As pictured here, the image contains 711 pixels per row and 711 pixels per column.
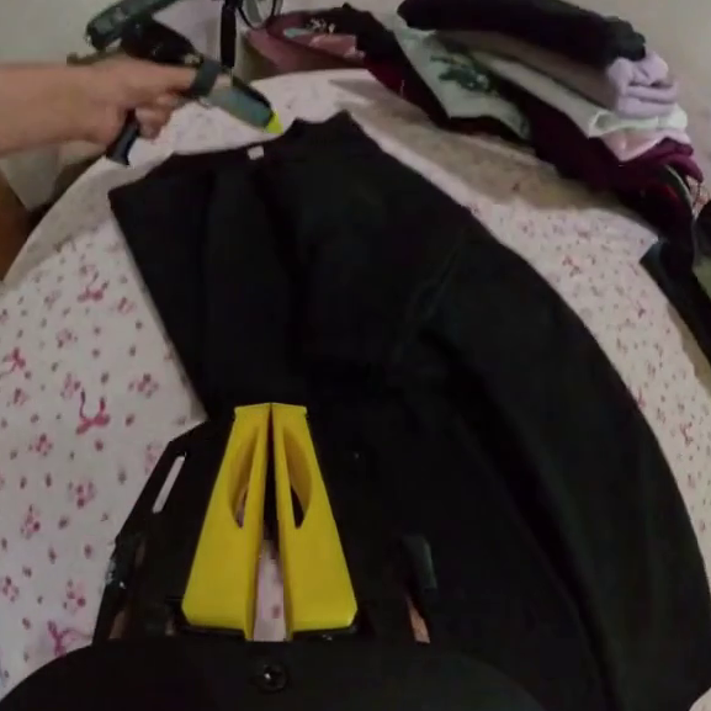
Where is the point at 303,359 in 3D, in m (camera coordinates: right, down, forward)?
(-0.031, 0.002, 0.207)

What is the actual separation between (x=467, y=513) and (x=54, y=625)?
0.25 metres

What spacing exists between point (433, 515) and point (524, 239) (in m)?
0.30

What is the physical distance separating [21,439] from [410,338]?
27.4 centimetres

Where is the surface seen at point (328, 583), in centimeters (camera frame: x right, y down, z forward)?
(-0.3, 4.5, 5.9)

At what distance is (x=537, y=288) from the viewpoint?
0.953 feet

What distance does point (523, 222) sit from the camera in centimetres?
35.9

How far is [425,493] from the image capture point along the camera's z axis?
178mm

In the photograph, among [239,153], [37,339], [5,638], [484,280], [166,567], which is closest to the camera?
[166,567]

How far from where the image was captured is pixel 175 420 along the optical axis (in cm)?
17.8

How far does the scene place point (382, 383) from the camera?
8.24 inches

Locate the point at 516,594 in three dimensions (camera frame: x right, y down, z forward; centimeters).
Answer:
(10.0, 12.6, 15.7)

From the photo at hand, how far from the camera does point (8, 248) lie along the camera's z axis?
894 mm

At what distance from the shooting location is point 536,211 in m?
0.38

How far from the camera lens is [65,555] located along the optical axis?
0.12 metres

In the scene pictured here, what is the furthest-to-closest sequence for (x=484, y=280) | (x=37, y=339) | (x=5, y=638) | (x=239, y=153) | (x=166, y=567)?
1. (x=239, y=153)
2. (x=484, y=280)
3. (x=37, y=339)
4. (x=5, y=638)
5. (x=166, y=567)

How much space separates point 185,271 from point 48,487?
179mm

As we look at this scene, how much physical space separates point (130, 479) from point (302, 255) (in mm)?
193

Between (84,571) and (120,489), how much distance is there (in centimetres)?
5.4

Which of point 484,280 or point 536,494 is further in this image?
point 484,280

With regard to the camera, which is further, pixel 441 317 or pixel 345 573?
pixel 441 317

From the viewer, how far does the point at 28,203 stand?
1.16 metres

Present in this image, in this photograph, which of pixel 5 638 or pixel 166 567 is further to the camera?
pixel 5 638
